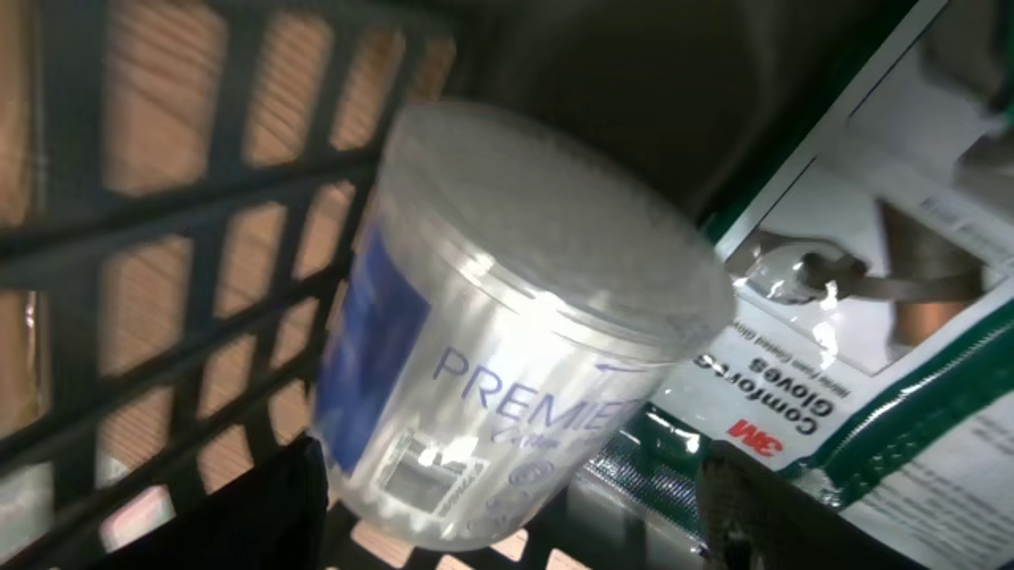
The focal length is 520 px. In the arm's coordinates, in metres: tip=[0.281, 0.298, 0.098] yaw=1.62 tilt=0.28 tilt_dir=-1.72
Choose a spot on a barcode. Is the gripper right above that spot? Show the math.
Barcode: pixel (423, 480)
Going straight down, the gripper lands at: (514, 445)
Offset right in the picture: about -0.020 m
Offset up in the picture: about -0.012 m
Picture right, in the arm's axes = (cos(yaw), sin(yaw)) = (cos(1.62), sin(1.62)) = (-0.049, 0.999)
Picture up, in the arm's axes = (-sin(yaw), cos(yaw)) = (-0.999, -0.049)
Move = offset right * picture right + offset up * picture up = -0.020 * (-0.049, 0.999) + (-0.012) * (-0.999, -0.049) = (0.013, -0.019) m
Target = tip + move = (0.281, 0.298) + (0.013, -0.019) = (0.294, 0.279) m
Length of the move = sqrt(0.013^2 + (-0.019)^2) = 0.023 m
Lined up (within 0.02 m)? 0.023 >= 0.02, so no
